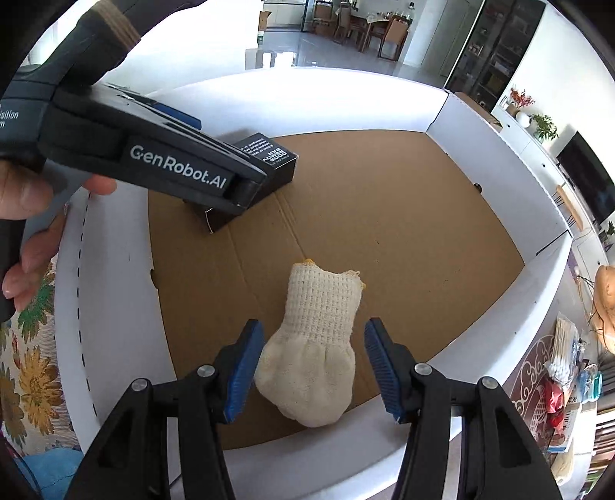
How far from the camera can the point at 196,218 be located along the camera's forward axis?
0.20 meters

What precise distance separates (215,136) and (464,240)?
12.51 inches

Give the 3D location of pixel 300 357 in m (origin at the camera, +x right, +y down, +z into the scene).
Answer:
(-0.006, 0.054, 0.130)

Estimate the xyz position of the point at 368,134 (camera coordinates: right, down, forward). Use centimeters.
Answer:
(8.3, -18.9, 29.8)

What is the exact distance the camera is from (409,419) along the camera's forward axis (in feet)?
0.20

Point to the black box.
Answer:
(269,162)

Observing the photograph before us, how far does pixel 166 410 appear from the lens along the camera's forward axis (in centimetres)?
6.0

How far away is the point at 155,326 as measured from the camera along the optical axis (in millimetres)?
143

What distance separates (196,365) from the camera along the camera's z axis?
0.475 ft

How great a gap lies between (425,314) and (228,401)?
0.18m

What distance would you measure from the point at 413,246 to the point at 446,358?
0.11m

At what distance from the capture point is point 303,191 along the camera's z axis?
230 millimetres

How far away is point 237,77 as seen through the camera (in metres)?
0.18

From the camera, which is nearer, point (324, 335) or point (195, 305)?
point (324, 335)

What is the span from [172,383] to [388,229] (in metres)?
0.21

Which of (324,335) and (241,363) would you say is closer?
(241,363)

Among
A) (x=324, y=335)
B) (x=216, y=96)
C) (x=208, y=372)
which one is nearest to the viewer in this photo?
(x=208, y=372)

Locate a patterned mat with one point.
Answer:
[533,391]

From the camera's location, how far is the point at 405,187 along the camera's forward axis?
0.843 feet
